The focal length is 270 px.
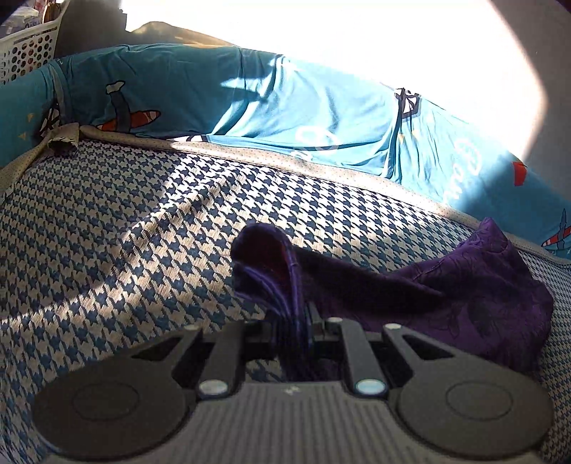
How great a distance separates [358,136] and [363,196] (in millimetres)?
106

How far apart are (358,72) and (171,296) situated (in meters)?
0.484

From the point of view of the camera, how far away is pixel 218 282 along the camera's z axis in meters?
0.263

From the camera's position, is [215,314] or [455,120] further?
[455,120]

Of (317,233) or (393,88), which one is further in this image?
(393,88)

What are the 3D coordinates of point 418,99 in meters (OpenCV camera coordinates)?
(0.229, -0.267, 0.389)

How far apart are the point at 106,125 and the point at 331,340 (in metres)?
0.551

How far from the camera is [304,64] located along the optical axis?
36.8cm

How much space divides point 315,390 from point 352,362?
0.051 ft

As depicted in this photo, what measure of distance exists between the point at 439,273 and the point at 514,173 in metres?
0.400

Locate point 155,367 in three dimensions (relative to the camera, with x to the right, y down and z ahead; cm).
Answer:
(-4.0, 3.5, 6.5)

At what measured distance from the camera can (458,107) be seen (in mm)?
425

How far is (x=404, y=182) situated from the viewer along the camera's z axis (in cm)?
44.9

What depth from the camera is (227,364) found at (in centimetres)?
6.9

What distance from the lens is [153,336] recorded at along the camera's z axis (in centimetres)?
20.8

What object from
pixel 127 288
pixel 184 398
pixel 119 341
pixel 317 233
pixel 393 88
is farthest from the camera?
pixel 393 88

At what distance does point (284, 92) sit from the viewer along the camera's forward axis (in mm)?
382

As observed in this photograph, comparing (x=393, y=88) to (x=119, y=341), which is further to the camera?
(x=393, y=88)

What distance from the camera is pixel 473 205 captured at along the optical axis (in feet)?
1.508

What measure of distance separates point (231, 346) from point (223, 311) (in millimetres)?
172

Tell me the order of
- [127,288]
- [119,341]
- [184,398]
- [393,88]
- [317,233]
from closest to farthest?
[184,398], [119,341], [127,288], [317,233], [393,88]

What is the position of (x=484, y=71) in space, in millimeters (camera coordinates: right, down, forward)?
(402, -366, 353)

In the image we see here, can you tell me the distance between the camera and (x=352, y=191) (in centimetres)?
42.0
